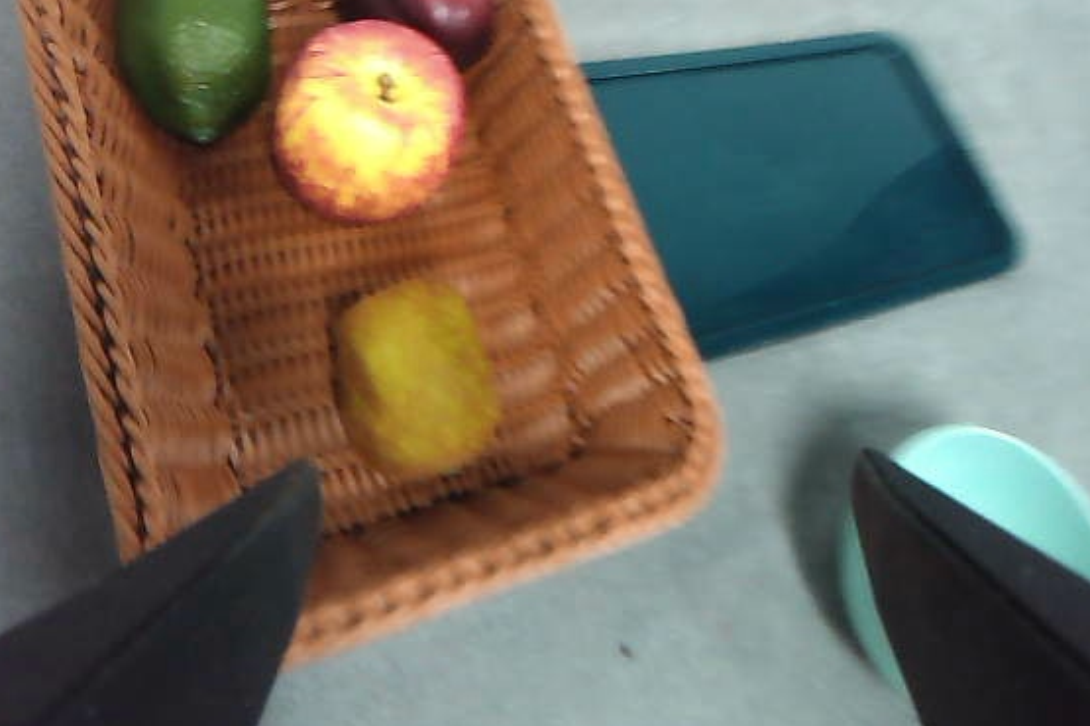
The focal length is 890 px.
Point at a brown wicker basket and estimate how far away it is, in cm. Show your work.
Pixel: (637, 309)
Edges: (74, 309), (595, 110)
Apparent size = sqrt((595 - 74)**2 + (309 - 110)**2) = 558 px
Real size ~ 20.1 cm
Depth = focal length * real size / apparent size = 890 * 20.1 / 558 = 32.1 cm
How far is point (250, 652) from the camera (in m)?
0.102
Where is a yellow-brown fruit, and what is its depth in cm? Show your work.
Pixel: (413, 375)
Edges: (384, 288), (445, 473)
Apparent size = sqrt((445 - 384)**2 + (473 - 288)**2) = 195 px
Real size ~ 6.7 cm
Depth = focal length * real size / apparent size = 890 * 6.7 / 195 = 30.6 cm
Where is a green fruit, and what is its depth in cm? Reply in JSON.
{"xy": [193, 30], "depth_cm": 32.1}
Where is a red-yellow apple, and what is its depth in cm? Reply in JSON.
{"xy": [370, 118], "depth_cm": 31.4}
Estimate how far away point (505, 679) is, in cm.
32.6
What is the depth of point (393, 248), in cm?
37.1
